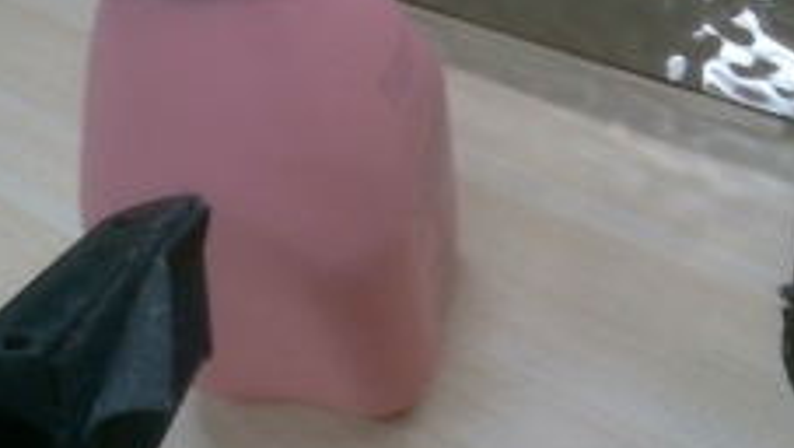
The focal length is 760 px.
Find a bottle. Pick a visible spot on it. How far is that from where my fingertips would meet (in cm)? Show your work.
Where the fingertips would meet: at (486, 226), depth ≈ 11.2 cm
Bottle: at (271, 92), depth ≈ 12.4 cm
Ahead = object depth - fingertip depth = 12.4 - 11.2 = 1.2 cm
Right of the fingertips ≈ -3.4 cm
Down from the fingertips ≈ -2.1 cm
Distance = √(ahead² + right² + down²) = √(1.2² + (-3.4)² + (-2.1)²) = 4.2 cm
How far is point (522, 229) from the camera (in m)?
0.225
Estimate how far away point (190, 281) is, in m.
0.091
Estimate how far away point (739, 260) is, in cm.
21.0
